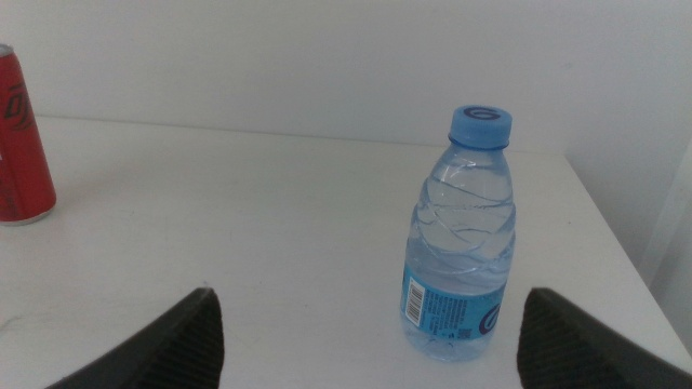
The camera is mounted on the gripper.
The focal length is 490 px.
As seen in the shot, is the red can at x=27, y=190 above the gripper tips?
yep
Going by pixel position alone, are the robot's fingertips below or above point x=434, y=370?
above
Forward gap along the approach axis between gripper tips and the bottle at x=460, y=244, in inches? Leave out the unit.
5.6
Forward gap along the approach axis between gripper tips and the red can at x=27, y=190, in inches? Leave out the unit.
11.7
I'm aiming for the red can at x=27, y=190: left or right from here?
left
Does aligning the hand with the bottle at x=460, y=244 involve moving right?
yep
